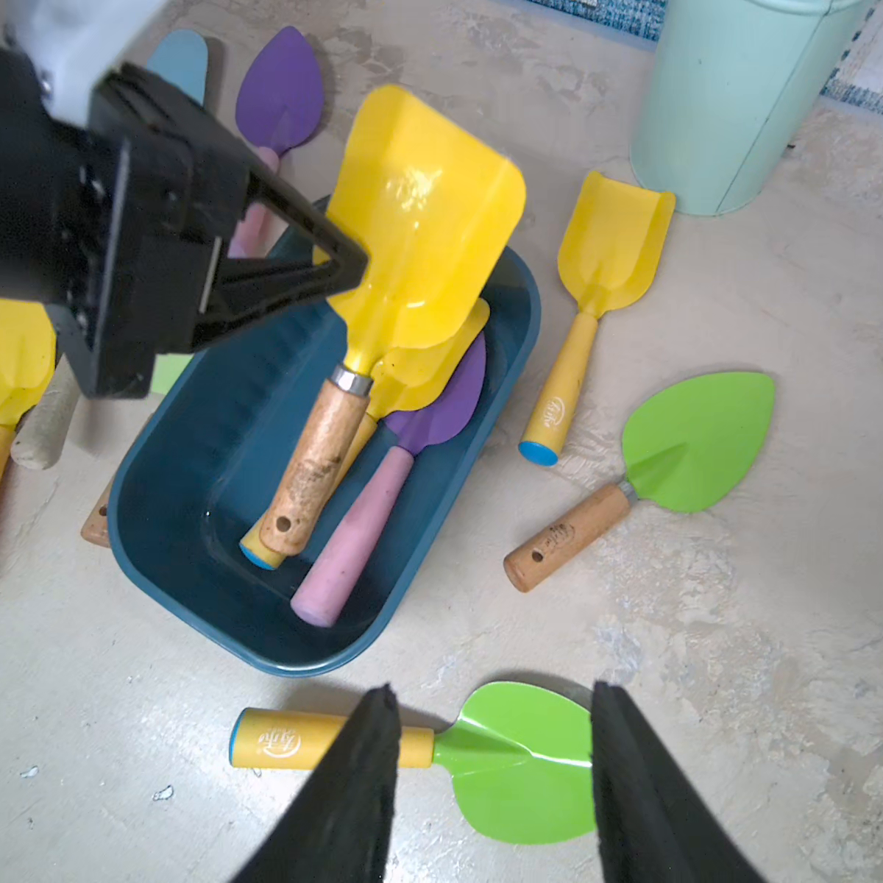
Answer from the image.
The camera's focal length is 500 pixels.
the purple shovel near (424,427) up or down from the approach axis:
down
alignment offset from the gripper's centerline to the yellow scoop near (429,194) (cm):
left by 3; up by 8
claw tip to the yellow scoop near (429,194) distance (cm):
19
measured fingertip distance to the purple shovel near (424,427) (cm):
24
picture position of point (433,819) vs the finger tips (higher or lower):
lower
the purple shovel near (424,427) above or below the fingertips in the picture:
above
